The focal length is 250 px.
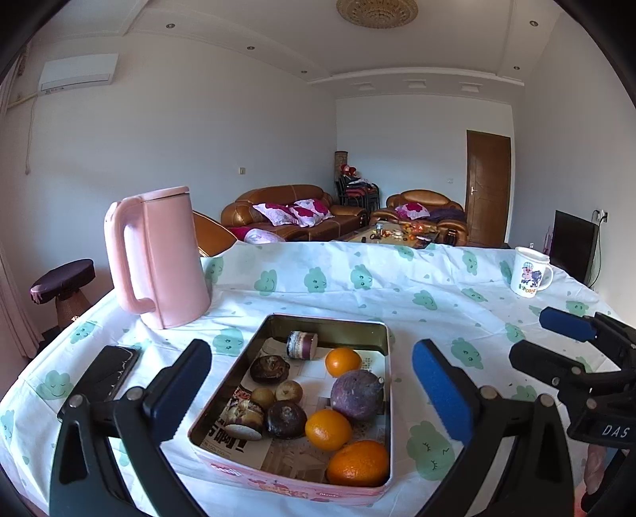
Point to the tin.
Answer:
(386, 397)

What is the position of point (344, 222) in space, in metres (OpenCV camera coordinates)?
(0.437, -0.654, 3.145)

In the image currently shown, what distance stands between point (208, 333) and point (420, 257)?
439 mm

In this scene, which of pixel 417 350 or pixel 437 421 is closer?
pixel 417 350

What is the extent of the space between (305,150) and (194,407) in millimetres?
4135

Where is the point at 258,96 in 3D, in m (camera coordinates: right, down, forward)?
(-0.725, -2.400, 2.634)

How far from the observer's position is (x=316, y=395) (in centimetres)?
23.1

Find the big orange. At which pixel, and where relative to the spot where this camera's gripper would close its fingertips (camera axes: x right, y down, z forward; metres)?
[357, 463], offset (0.031, 0.093, -0.007)

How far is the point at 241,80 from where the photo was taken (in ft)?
7.645

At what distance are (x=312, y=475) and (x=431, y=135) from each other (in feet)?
15.739

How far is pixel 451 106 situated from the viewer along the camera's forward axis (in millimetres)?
3093

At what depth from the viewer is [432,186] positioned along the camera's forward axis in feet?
12.516

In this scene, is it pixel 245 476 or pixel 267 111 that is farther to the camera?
pixel 267 111

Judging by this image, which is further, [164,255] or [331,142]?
[331,142]

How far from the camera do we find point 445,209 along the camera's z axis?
10.845ft

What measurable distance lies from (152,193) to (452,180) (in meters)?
4.556

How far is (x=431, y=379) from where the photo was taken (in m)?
0.085

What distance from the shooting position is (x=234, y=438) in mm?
173

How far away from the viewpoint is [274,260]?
0.490 meters
